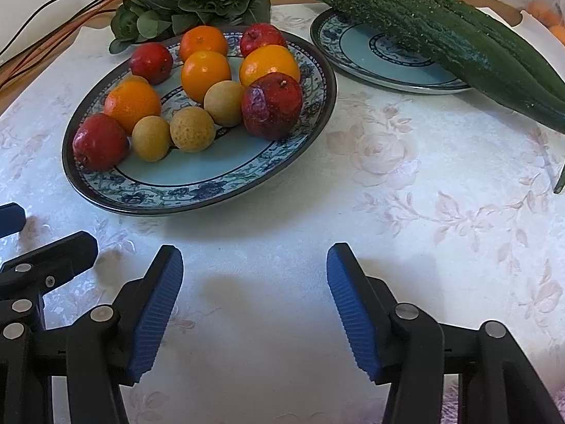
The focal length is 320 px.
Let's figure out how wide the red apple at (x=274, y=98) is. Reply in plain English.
Around 2.9 cm, I'd say.
